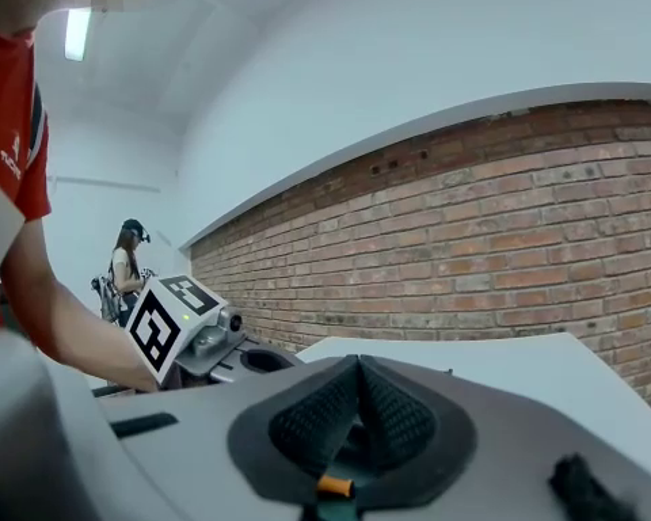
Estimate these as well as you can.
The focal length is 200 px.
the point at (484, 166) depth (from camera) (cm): 48.7
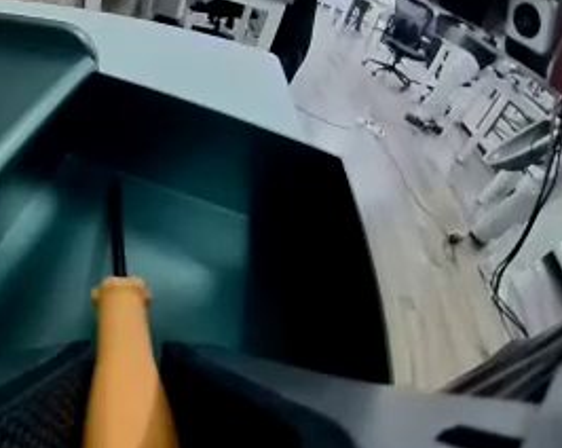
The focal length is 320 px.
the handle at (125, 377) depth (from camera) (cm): 9.0
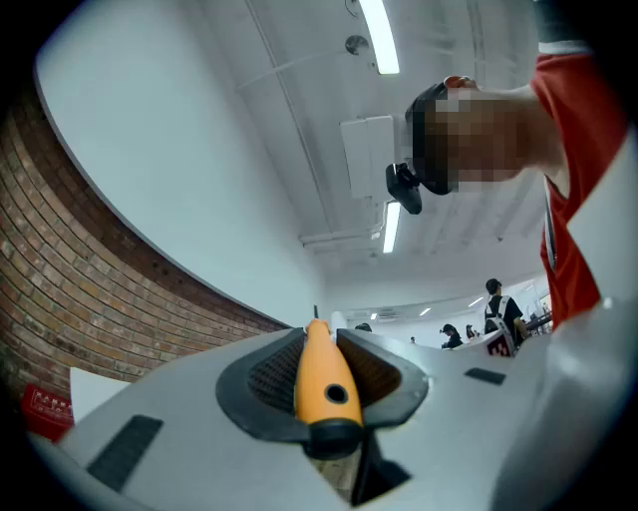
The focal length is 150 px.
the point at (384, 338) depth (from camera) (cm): 8.4
